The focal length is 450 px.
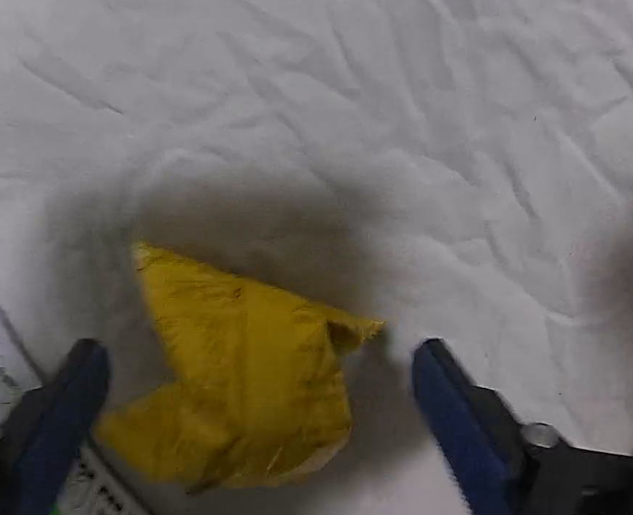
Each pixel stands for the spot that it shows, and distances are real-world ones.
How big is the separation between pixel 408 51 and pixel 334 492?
0.537 feet

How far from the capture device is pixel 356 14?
0.11m

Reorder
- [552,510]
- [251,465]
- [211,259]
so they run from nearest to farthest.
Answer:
[552,510] → [251,465] → [211,259]

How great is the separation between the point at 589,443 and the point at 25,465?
0.22 meters

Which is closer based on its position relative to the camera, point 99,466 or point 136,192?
point 136,192

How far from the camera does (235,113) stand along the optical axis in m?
0.12

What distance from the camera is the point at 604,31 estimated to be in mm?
116

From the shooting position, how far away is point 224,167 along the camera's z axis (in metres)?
0.12

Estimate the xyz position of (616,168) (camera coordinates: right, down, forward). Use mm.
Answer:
(109, -29, 133)

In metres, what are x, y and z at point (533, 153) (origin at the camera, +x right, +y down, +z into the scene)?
(0.070, -0.031, 0.129)

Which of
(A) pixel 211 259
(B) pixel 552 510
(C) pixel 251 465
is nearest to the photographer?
(B) pixel 552 510

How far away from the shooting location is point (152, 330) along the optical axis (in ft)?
0.46

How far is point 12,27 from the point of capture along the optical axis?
103 mm

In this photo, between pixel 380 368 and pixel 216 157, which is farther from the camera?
pixel 380 368

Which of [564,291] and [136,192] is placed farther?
[564,291]

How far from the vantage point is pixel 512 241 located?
0.456ft

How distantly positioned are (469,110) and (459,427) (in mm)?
87

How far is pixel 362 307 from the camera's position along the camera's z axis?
143 millimetres

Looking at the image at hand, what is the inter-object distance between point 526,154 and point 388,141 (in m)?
0.05

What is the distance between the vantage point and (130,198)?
0.13 meters

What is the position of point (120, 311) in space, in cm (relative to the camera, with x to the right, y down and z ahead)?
(-6.4, 1.9, 13.8)

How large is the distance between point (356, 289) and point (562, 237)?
0.247 ft

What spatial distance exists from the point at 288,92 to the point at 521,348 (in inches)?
4.77
